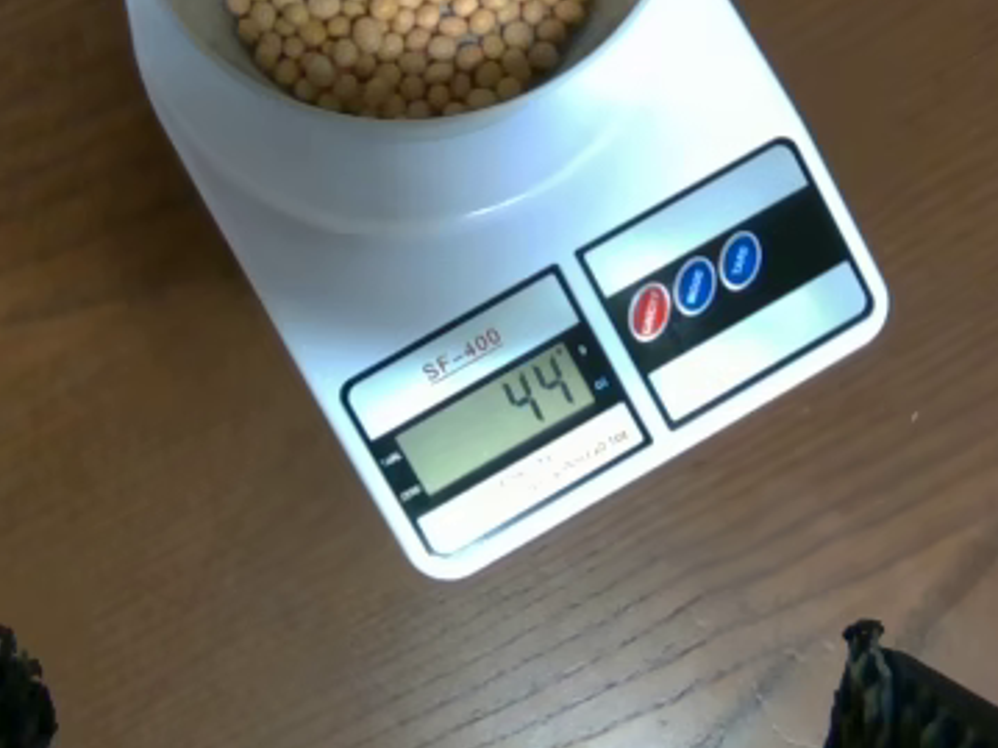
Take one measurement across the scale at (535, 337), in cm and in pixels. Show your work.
Actual span ≈ 15.2 cm
Edge pixels: (253, 286), (738, 15)
Span in pixels = √((738 − 253)² + (286 − 15)²) = 556 px
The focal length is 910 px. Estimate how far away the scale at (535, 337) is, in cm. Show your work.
Depth = focal length × actual span ÷ span in pixels = 910 × 15.2 ÷ 556 = 24.9 cm
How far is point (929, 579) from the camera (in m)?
0.260
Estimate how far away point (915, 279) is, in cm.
26.6
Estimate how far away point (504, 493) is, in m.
0.244
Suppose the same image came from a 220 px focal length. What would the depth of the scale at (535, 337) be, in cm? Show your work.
Depth = focal length × actual span ÷ span in pixels = 220 × 15.2 ÷ 556 = 6.0 cm
